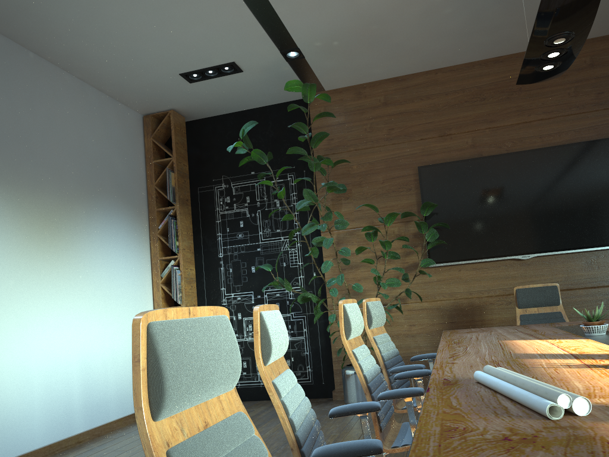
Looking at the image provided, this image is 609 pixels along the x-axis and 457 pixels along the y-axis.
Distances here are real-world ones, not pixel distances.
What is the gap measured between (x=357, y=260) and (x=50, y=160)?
3413 millimetres

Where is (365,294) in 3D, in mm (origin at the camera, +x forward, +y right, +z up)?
(6159, 713, -484)

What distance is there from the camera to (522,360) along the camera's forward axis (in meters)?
2.23

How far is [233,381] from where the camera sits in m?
1.27

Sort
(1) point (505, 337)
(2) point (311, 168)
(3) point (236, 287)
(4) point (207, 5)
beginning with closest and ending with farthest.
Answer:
(1) point (505, 337) < (4) point (207, 5) < (2) point (311, 168) < (3) point (236, 287)

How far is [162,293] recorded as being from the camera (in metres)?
6.49

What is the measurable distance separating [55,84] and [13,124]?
80cm

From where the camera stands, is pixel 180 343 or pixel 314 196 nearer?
pixel 180 343

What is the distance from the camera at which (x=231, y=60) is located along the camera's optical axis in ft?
18.1

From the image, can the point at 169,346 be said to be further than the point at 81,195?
No

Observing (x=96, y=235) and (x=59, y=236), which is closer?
(x=59, y=236)

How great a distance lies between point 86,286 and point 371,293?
122 inches

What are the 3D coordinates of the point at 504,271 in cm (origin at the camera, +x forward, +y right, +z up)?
(577, 218, -20)

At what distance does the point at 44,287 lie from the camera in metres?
4.80

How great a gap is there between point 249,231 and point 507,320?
323cm

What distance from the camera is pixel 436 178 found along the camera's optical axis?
5.97 m

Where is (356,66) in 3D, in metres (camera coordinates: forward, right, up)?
(5.90, 0.58, 2.08)

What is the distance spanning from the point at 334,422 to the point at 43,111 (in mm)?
4053

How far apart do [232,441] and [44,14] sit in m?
4.51

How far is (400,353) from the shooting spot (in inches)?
236

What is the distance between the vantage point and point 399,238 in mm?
5550

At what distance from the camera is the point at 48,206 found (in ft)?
16.3

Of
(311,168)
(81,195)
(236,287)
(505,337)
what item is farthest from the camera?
(236,287)
